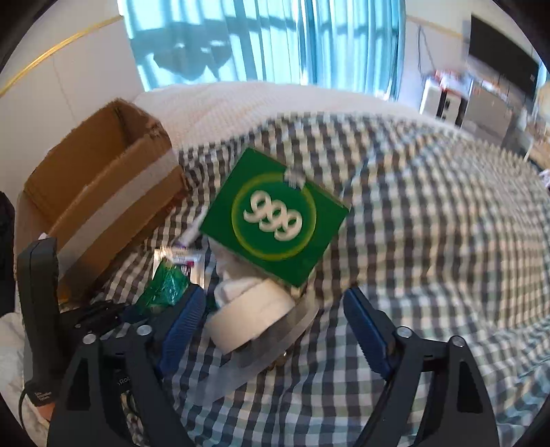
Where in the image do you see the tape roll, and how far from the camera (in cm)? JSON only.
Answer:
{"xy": [251, 316], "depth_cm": 13.9}

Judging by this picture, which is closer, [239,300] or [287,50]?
[239,300]

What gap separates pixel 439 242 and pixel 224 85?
0.544 meters

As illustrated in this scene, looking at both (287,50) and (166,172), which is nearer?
(166,172)

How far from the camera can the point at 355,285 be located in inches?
7.02

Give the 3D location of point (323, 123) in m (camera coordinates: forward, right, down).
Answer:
(0.218, 0.056, -0.123)

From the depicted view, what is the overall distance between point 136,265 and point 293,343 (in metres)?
0.224

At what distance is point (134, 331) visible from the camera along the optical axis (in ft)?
0.212

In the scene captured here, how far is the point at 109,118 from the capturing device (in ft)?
0.842

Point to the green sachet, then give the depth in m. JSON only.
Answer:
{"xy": [165, 285], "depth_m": 0.193}

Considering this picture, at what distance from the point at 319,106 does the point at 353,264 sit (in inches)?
10.95

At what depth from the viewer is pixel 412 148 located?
18.1 centimetres

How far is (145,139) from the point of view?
17.7 cm

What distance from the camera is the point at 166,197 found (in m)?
0.253

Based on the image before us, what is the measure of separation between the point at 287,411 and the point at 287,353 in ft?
0.187

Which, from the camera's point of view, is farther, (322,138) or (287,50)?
(287,50)

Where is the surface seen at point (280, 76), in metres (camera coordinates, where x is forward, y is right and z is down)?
(1.369, 0.047, -1.231)

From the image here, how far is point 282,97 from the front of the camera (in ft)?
1.162

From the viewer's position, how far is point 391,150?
184 millimetres
